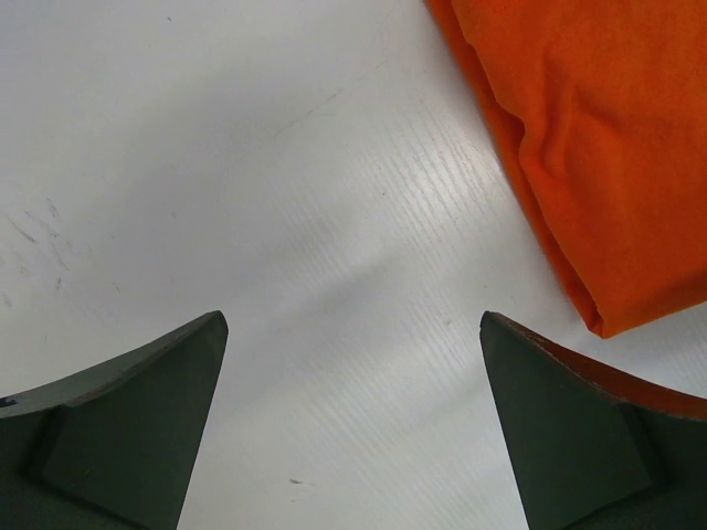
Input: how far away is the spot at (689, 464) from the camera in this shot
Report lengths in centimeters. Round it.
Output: The range from the camera to the spot at (689, 464) is 6 centimeters.
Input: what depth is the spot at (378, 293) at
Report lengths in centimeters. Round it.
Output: In camera coordinates, the spot at (378, 293) has a depth of 25 centimeters.
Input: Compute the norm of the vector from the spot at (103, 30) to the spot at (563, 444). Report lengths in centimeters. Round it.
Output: The spot at (103, 30) and the spot at (563, 444) sit about 26 centimeters from each other.
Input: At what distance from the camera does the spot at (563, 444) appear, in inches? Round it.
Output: The distance from the camera to the spot at (563, 444) is 4 inches.
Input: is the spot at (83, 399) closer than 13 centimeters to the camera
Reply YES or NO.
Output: YES.
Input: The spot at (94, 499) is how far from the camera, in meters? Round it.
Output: The spot at (94, 499) sits 0.08 meters from the camera.
